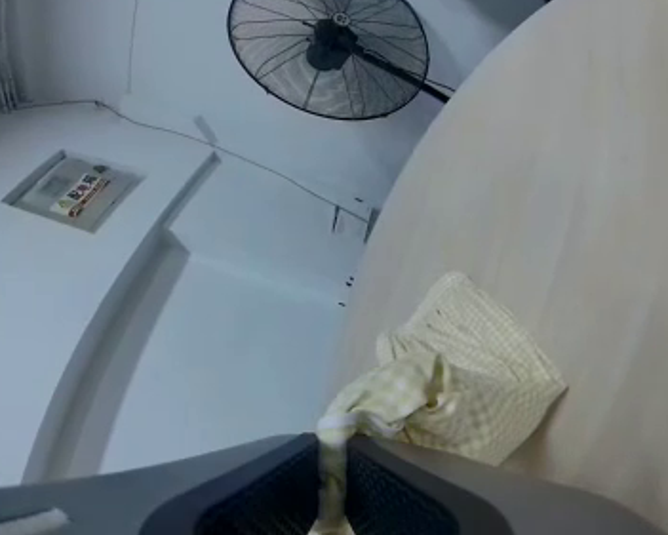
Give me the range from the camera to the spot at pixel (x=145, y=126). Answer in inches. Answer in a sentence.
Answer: Along the camera's viewing axis, the spot at pixel (x=145, y=126) is 58.5 inches out.
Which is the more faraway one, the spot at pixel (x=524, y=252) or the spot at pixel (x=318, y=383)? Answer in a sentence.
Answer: Of the spot at pixel (x=524, y=252) and the spot at pixel (x=318, y=383), the more remote from the camera is the spot at pixel (x=318, y=383).
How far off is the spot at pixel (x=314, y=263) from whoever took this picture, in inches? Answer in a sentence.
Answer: The distance between the lens and the spot at pixel (x=314, y=263) is 55.9 inches.
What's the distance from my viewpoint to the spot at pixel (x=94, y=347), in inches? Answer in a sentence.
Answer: From the lens, the spot at pixel (x=94, y=347) is about 31.6 inches away.
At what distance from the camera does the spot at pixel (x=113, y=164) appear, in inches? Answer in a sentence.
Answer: The camera sees the spot at pixel (x=113, y=164) at a depth of 48.2 inches.
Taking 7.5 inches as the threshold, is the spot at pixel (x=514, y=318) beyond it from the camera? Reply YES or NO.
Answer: YES.
